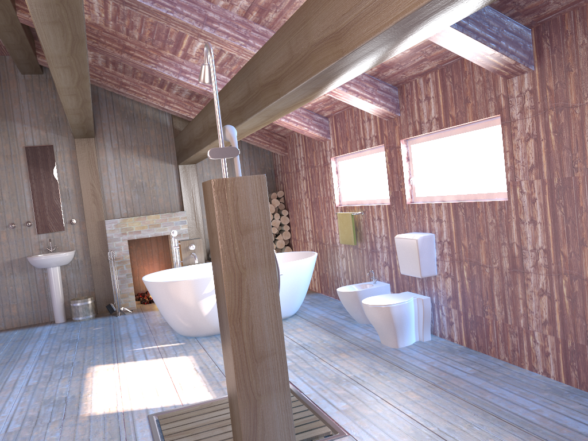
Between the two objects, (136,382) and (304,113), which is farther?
(304,113)

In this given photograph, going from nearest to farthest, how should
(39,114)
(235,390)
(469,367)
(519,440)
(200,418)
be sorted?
(235,390) < (519,440) < (200,418) < (469,367) < (39,114)

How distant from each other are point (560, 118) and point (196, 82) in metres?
3.70

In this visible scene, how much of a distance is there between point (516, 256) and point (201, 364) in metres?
2.67

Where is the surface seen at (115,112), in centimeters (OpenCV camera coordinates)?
(-255, -154, 729)

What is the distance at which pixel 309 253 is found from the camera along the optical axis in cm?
614

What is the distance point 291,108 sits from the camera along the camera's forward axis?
364 cm

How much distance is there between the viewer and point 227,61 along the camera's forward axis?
5109mm

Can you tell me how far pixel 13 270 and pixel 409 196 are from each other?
5.39 metres

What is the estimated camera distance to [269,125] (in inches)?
278

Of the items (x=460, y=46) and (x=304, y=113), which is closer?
(x=460, y=46)

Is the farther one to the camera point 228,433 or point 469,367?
point 469,367

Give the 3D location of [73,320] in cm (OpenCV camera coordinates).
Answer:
(-296, 134, 683)

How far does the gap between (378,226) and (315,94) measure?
228 cm

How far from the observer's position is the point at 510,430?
2.70 meters

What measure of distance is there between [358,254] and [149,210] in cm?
340

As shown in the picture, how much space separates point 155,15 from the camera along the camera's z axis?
13.0 feet

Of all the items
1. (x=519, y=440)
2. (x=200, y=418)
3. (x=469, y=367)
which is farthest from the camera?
(x=469, y=367)

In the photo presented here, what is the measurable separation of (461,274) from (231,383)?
90.1 inches

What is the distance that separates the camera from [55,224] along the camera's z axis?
701cm

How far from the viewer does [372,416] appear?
3.05 meters

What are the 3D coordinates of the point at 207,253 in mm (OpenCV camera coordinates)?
(-1321, 505, 7783)

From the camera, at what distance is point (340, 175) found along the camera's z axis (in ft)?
19.8
